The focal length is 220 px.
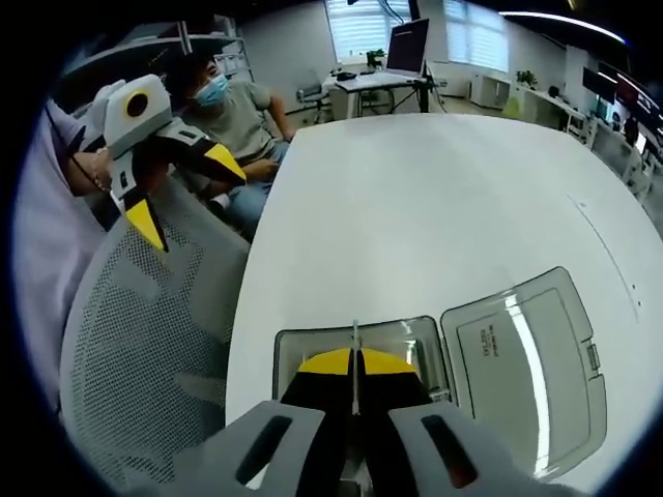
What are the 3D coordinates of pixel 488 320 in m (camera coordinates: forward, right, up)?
(0.128, 0.101, -0.049)

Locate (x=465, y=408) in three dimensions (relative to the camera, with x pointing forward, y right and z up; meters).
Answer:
(0.100, 0.077, -0.102)

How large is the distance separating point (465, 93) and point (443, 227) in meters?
5.00

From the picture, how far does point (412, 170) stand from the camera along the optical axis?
1.122 ft

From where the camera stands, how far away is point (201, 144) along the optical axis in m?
0.15

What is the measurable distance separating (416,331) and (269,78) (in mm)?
4647

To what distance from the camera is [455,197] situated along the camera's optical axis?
0.931ft

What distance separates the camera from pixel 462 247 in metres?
0.23

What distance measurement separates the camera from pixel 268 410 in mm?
56

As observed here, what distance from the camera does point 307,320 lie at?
0.20 m

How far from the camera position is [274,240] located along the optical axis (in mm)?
281

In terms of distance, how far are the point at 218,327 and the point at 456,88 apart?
16.854ft

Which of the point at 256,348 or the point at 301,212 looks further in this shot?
the point at 301,212

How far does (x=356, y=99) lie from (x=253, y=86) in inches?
51.72

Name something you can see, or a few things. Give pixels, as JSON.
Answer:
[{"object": "lid", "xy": [523, 357]}]

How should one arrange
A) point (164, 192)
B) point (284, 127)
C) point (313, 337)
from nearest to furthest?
point (313, 337) → point (164, 192) → point (284, 127)

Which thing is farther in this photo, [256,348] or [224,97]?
[224,97]

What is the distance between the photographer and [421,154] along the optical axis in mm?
376
